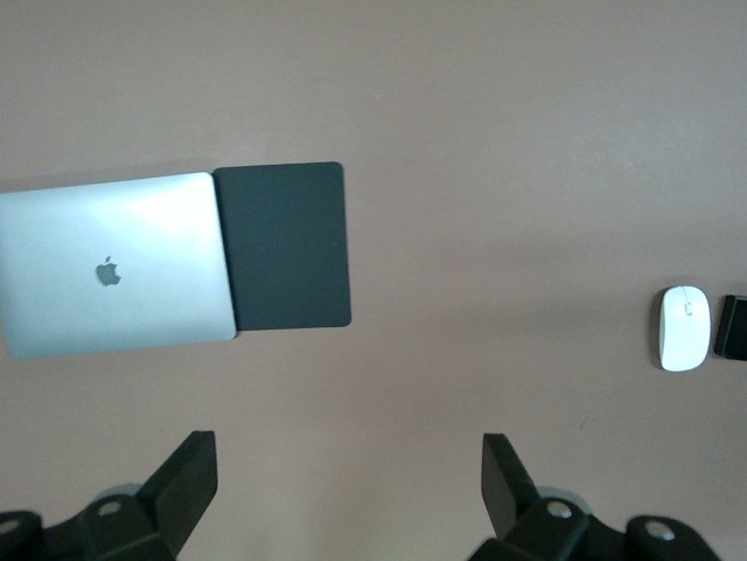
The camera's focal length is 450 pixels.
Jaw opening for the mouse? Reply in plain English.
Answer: The true width of the mouse is 0.061 meters.
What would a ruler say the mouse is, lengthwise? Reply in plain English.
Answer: Lengthwise, the mouse comes in at around 0.111 meters.
